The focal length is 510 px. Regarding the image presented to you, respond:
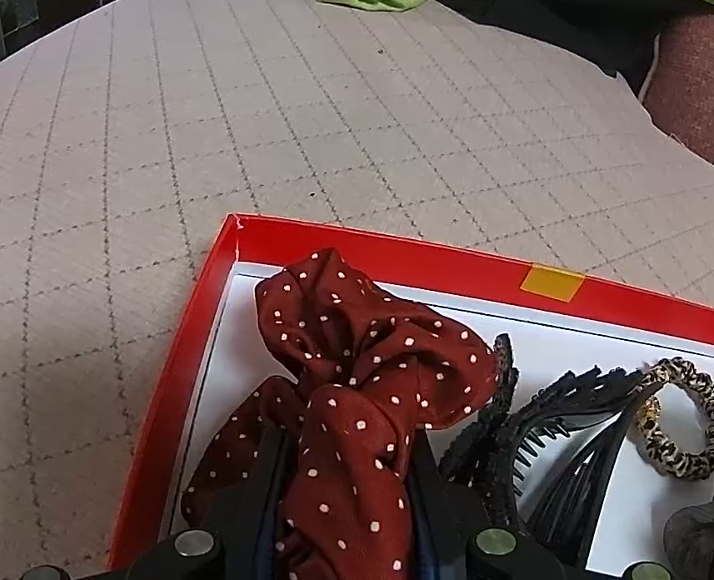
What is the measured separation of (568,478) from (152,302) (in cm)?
15.6

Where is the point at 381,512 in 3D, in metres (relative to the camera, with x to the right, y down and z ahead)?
(0.004, 0.038, 0.082)

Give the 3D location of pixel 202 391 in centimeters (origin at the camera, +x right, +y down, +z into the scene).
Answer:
(-4.9, 3.2, 15.5)

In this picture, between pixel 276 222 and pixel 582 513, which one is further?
pixel 276 222

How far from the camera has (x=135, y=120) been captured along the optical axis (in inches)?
10.40

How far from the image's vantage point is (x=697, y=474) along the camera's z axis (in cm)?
16.2

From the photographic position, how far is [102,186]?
0.725 ft

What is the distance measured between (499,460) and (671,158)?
1.296 ft

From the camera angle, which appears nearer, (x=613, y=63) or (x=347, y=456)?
(x=347, y=456)

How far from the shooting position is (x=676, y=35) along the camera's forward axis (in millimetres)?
437

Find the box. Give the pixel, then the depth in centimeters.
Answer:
(668, 302), 19.8 centimeters

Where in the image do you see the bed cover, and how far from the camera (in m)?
[18,256], 0.183 m

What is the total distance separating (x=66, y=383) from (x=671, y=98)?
593 mm

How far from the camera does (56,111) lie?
10.37 inches

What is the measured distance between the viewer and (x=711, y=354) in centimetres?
21.4

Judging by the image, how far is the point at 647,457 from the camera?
166 mm

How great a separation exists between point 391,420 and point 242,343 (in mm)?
82

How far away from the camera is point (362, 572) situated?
76 mm

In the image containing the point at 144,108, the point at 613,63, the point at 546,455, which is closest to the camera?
the point at 546,455
